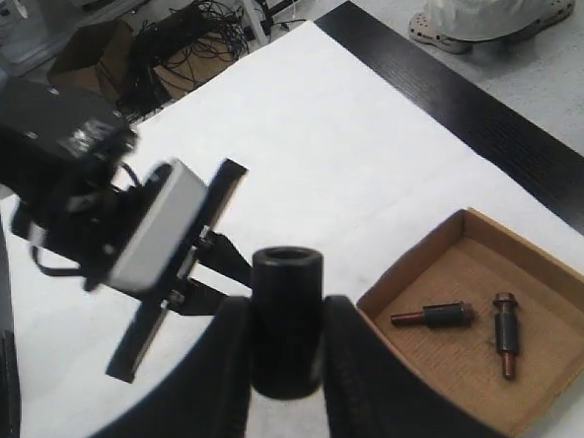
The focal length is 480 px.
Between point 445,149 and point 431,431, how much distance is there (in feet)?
1.80

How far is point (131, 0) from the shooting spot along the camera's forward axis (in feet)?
8.91

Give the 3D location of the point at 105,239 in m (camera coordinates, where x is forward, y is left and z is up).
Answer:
(0.265, 0.102, -0.011)

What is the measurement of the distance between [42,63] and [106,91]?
3.186 feet

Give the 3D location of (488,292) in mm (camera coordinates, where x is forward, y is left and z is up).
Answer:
(465, -186, -69)

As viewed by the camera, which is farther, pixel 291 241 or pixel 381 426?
pixel 291 241

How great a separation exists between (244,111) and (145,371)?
0.40 m

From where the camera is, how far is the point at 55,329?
61.1 cm

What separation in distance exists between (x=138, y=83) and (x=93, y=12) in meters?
1.11

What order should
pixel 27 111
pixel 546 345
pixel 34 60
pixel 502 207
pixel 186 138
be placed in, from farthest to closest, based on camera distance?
pixel 34 60 → pixel 186 138 → pixel 502 207 → pixel 546 345 → pixel 27 111

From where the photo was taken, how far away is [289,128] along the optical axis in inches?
26.88

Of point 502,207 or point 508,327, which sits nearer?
point 508,327

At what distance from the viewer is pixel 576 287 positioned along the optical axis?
0.41 metres

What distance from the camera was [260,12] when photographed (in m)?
2.13

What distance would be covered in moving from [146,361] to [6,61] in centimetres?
280.4

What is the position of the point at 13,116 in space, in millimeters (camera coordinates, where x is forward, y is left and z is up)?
(257, 149, 55)

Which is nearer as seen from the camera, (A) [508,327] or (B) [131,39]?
(A) [508,327]

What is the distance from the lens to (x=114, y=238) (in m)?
0.26

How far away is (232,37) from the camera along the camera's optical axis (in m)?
2.01

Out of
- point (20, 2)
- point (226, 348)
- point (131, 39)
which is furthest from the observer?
point (131, 39)

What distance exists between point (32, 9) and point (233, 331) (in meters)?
3.71

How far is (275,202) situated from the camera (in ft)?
2.02

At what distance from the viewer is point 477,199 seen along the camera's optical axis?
52.6cm
